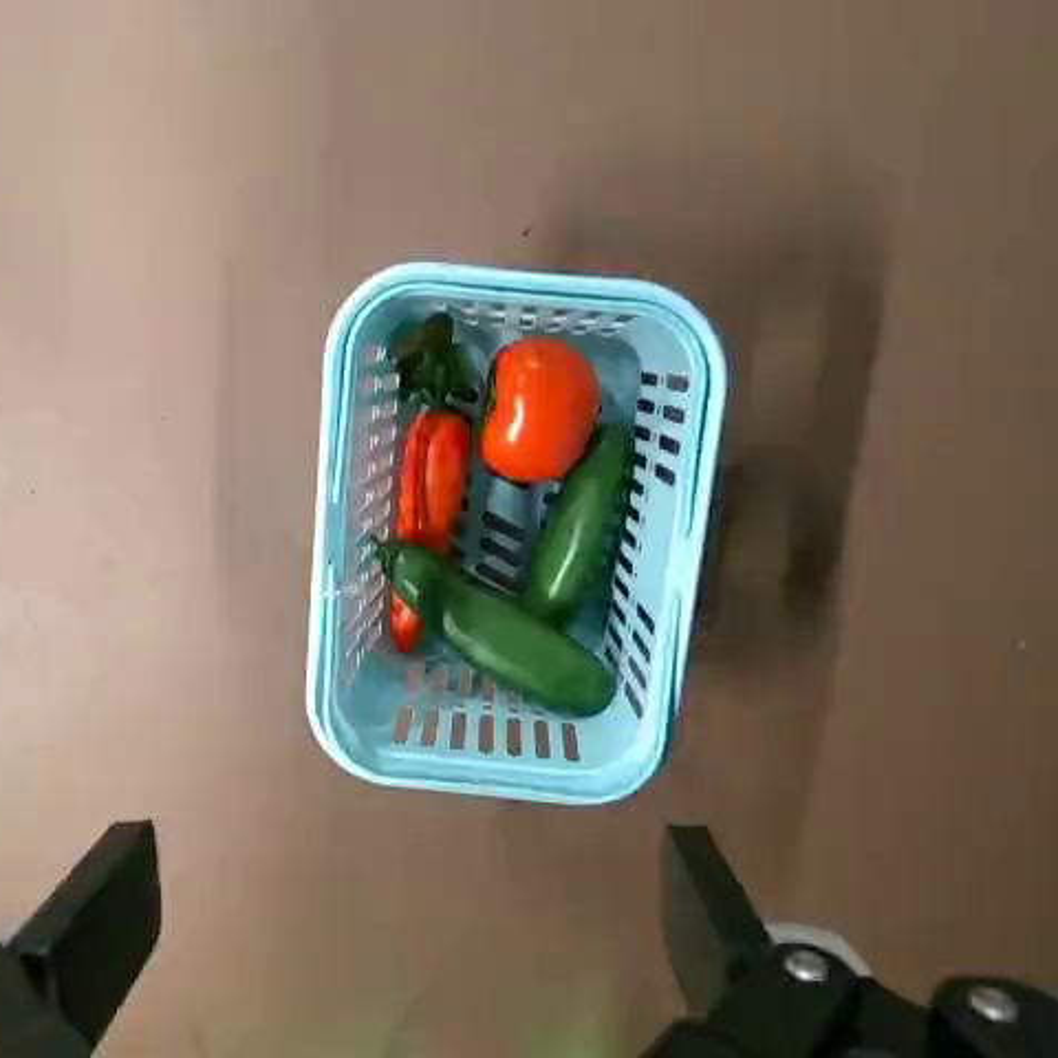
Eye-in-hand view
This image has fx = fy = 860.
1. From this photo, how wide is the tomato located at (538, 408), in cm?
Approximately 6.7 cm.
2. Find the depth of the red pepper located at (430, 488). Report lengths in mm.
Approximately 547 mm.
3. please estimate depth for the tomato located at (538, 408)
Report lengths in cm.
Approximately 49.4 cm.
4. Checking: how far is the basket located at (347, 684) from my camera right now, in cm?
Approximately 49.6 cm.
